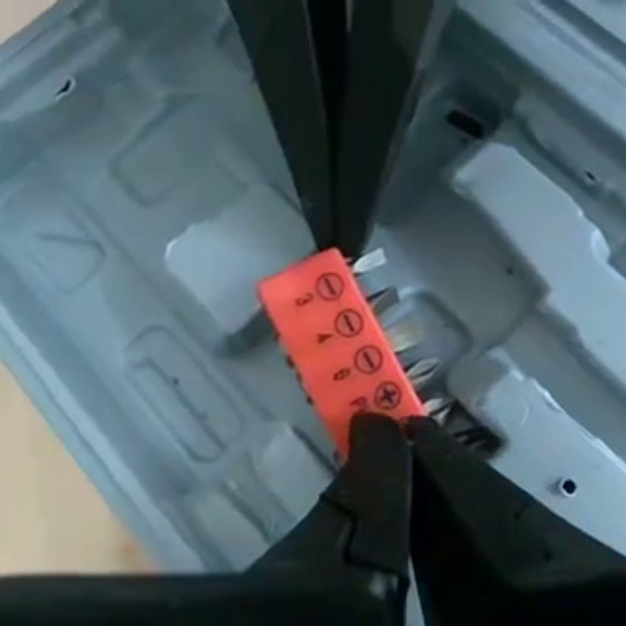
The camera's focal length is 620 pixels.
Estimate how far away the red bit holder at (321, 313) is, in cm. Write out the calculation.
Real size: about 1.8 cm
Opposite edges: (297, 371), (380, 328)
Size in the image = sqrt((380 - 297)^2 + (371 - 328)^2) = 93 px
Distance = focal length * real size / size in the image = 620 * 1.8 / 93 = 12.0 cm
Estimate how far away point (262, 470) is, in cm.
12.7
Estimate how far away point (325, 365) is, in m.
0.116
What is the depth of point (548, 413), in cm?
11.7
